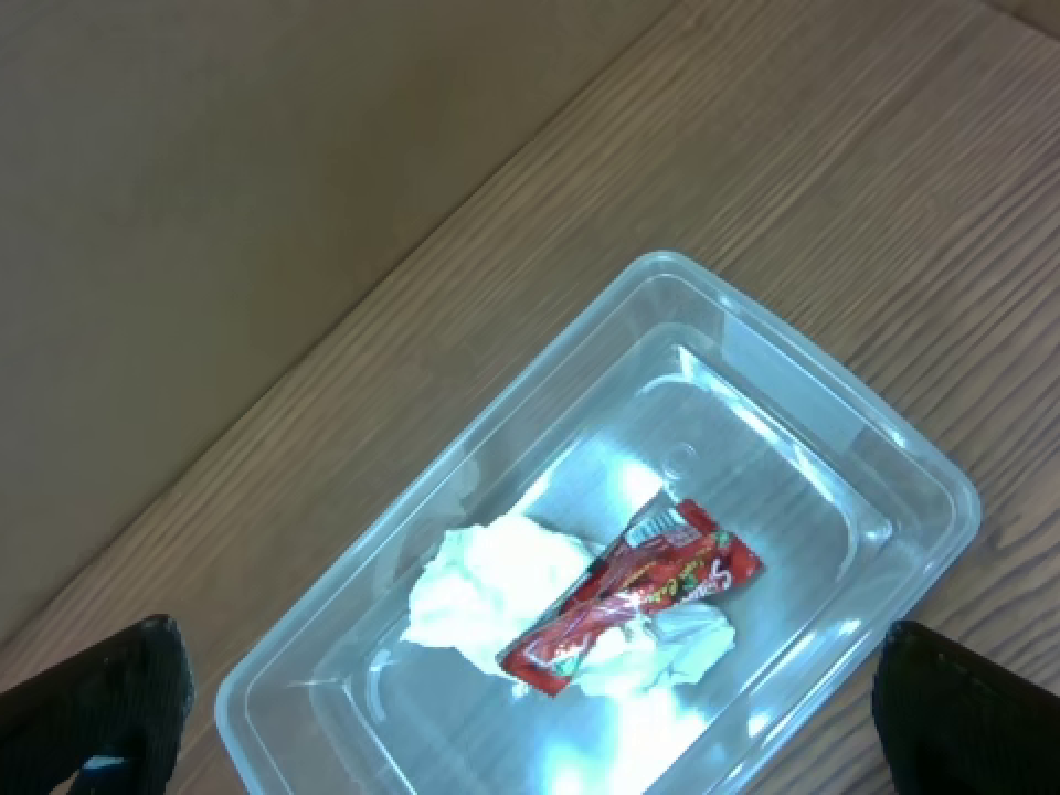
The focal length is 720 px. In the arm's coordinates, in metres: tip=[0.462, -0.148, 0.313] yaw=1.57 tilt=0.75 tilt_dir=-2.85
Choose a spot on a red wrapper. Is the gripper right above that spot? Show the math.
Red wrapper: at (674, 562)
Where the gripper would land: (675, 618)
Gap right in the image: about 0.002 m
Gap up in the image: about 0.027 m
Image right, in the arm's axes = (cos(yaw), sin(yaw)) = (cos(1.57), sin(1.57)) = (0.001, 1.000)
Image up, in the arm's axes = (-sin(yaw), cos(yaw)) = (-1.000, 0.001)
Move = gap right * image right + gap up * image up = 0.002 * (0.001, 1.000) + 0.027 * (-1.000, 0.001) = (-0.027, 0.002) m
Target = tip + move = (0.462, -0.148) + (-0.027, 0.002) = (0.435, -0.146) m
Distance to move = sqrt((-0.027)^2 + 0.002^2) = 0.027 m
Lined up (within 0.02 m)? 0.027 >= 0.02, so no
